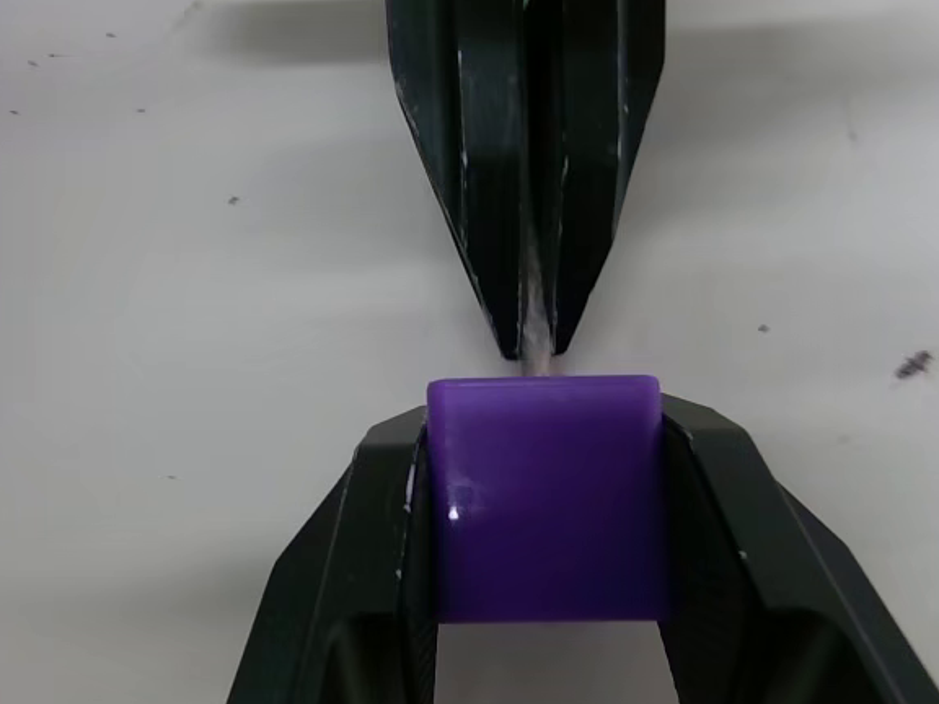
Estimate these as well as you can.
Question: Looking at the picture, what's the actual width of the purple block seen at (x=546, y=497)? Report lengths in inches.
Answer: 1.1 inches.

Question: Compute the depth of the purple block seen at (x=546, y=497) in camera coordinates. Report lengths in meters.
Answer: 0.077 meters.

